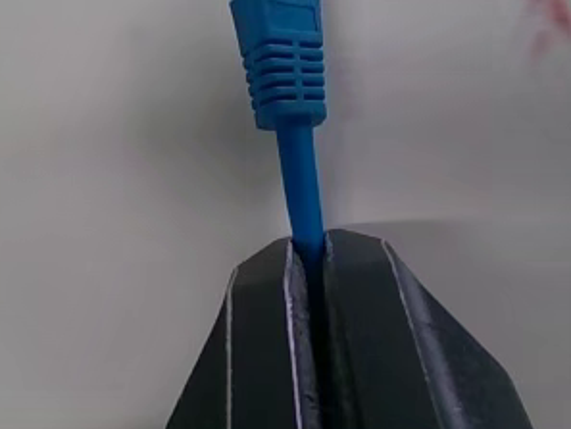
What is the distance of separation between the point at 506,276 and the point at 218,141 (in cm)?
4.8

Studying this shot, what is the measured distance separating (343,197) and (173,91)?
32 mm

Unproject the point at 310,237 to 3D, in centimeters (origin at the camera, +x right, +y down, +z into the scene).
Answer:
(0.3, 0.3, 9.6)

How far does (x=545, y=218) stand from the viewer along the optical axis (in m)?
0.116

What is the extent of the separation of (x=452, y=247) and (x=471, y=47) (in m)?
0.033

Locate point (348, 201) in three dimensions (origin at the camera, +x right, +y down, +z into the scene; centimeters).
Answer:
(0.9, -0.2, 11.4)

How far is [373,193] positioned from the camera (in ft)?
0.377

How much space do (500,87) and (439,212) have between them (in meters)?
0.023

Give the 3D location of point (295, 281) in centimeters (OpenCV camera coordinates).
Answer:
(0.1, 0.8, 8.5)

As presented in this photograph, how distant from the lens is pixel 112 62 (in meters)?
0.120

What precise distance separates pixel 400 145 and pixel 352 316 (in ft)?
0.160

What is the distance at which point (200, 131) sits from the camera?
0.119m

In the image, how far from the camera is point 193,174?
118 mm

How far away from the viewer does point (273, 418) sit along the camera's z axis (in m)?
0.065

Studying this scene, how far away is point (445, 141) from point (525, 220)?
0.055 ft

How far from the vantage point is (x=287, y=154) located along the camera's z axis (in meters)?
0.099

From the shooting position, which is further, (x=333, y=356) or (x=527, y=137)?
(x=527, y=137)

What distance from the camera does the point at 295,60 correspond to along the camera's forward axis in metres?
0.098

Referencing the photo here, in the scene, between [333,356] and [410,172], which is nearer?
[333,356]

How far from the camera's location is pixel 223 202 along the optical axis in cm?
11.7
